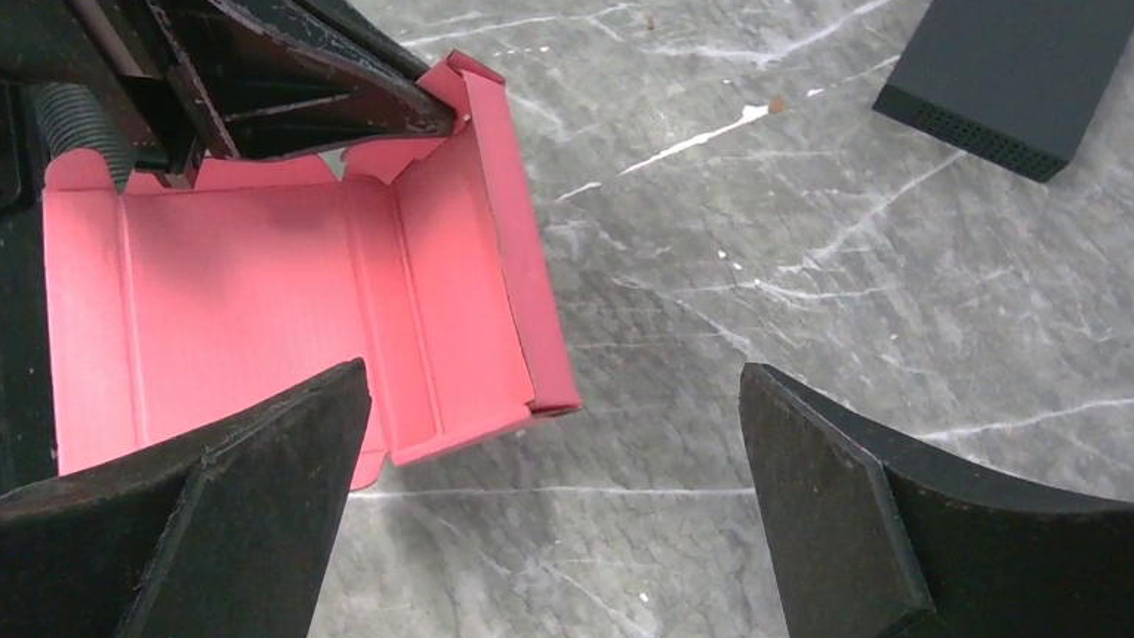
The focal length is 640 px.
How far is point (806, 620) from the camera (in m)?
0.107
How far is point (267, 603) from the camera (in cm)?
10.0
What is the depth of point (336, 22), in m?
0.214
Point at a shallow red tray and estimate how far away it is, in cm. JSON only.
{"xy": [255, 279], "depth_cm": 24.6}
